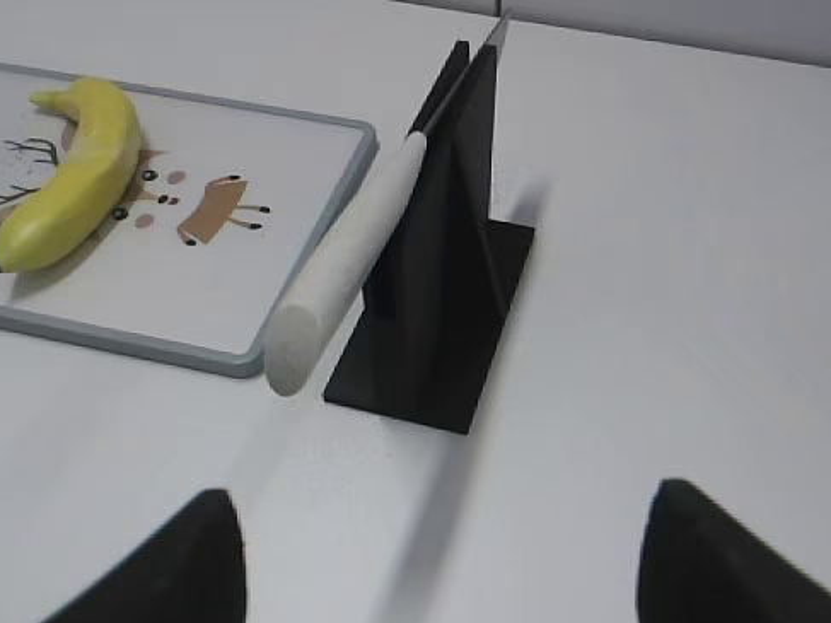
Input: Please estimate the fingertips' distance from the black stand at x=432, y=316. No need to be exact.
Output: 30 centimetres
